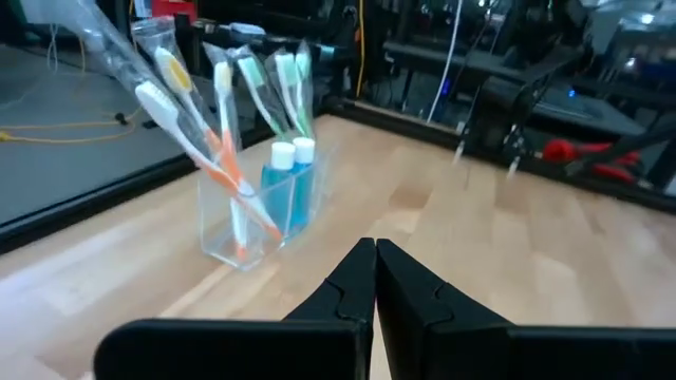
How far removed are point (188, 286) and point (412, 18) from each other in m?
1.12

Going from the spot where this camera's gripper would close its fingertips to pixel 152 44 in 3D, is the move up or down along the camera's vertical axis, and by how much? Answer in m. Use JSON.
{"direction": "up", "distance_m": 0.119}

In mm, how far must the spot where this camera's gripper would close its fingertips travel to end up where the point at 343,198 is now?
346

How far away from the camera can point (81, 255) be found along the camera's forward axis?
0.947 ft

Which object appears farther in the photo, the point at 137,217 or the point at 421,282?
the point at 137,217

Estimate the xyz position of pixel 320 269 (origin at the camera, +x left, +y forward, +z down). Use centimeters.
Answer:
(2.0, 32.6, 7.3)

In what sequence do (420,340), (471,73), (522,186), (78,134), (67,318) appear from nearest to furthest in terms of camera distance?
(420,340) → (67,318) → (522,186) → (471,73) → (78,134)

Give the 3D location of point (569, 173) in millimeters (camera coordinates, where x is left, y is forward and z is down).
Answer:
(-436, 647, -38)

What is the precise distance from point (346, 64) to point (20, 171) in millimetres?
2006

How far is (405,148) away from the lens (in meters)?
0.67

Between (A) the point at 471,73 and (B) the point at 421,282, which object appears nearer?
(B) the point at 421,282

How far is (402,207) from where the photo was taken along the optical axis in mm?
462

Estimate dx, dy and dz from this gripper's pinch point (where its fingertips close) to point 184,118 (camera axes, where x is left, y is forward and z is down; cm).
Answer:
(12.0, 12.9, -7.1)

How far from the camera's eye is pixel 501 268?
1.237 ft

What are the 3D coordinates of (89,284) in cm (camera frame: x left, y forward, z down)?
(19.7, 26.4, 7.1)

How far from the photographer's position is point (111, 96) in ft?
10.17

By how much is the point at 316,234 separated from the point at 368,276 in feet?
0.99

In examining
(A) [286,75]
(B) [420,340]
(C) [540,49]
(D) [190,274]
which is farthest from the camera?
(C) [540,49]

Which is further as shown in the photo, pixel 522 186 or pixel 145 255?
pixel 522 186

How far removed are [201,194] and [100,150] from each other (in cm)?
230.4

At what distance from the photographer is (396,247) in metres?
0.10

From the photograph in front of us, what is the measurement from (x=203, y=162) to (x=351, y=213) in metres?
0.21

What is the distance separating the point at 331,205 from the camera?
43.5cm

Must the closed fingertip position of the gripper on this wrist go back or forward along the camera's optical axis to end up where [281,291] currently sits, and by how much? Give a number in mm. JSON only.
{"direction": "forward", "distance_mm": 184}

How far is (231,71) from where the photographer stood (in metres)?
0.32

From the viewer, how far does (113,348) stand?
36 mm

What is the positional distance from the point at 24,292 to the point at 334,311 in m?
0.30
